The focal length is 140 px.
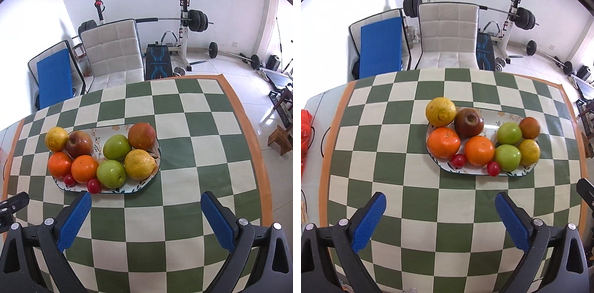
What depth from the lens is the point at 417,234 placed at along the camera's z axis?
25.0 centimetres

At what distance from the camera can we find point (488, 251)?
237 mm

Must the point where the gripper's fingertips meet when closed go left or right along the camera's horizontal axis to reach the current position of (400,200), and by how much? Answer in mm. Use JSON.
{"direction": "left", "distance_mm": 94}

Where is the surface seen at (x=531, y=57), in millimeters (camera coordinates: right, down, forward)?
(1368, -1445, 1564)

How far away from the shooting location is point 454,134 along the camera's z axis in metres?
0.267

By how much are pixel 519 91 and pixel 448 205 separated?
39.3cm

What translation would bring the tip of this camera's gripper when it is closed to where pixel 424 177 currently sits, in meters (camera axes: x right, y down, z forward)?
(-0.041, 0.025, 0.162)

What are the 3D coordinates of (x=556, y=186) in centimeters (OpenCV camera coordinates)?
(30.6, 10.6, 28.2)

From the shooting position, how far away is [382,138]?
0.317 metres

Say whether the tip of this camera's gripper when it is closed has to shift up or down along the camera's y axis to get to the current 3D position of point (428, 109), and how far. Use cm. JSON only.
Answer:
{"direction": "up", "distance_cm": 11.4}

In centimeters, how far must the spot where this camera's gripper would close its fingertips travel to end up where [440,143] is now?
13.4

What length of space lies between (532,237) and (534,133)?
0.265 m

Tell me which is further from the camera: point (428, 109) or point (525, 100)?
point (525, 100)

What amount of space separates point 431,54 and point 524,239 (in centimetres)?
108.1

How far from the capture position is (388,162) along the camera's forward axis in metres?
0.298

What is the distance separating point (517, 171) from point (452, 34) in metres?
0.952

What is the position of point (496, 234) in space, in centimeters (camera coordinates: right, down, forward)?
(11.3, 19.4, 25.1)

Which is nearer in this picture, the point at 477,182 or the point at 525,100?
the point at 477,182

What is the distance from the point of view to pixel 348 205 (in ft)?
0.854

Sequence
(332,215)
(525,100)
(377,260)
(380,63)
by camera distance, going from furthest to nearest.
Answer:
(380,63) > (525,100) > (332,215) > (377,260)

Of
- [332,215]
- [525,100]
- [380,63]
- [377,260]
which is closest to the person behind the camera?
[377,260]

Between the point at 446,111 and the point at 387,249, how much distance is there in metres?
0.335

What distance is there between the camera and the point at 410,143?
0.314 meters

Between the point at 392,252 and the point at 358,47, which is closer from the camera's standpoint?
the point at 392,252

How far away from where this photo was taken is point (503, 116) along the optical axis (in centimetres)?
31.6

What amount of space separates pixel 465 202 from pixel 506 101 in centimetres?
29.3

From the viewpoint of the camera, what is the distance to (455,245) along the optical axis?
243 millimetres
